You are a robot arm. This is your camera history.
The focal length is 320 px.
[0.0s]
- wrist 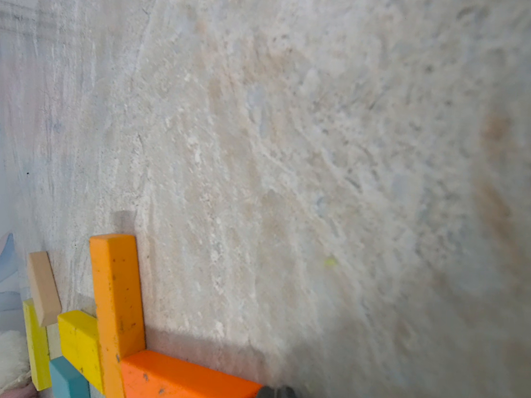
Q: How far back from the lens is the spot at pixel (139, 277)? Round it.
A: The depth is 7 inches.
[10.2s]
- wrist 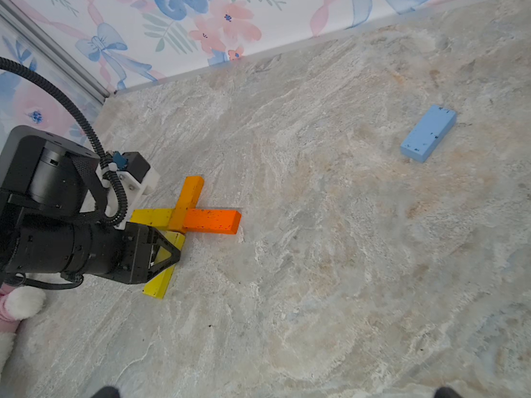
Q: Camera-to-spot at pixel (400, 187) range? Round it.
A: Depth: 14 inches.
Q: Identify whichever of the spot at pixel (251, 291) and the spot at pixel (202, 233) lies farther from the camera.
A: The spot at pixel (202, 233).
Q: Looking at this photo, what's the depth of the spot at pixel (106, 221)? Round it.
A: Approximately 14 inches.
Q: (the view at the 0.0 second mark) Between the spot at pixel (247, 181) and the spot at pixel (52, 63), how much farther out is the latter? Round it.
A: Looks like 6 inches.
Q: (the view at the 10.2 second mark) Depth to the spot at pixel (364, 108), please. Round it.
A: About 17 inches.
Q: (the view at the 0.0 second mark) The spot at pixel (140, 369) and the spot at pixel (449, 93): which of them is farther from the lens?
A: Probably the spot at pixel (140, 369).
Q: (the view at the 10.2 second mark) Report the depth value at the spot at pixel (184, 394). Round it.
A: 14 inches from the camera.
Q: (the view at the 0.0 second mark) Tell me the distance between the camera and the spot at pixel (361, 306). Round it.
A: About 3 inches.
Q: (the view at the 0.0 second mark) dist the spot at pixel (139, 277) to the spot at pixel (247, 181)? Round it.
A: Somewhere around 4 inches.
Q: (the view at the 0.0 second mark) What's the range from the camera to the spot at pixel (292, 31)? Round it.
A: It's about 3 inches away.
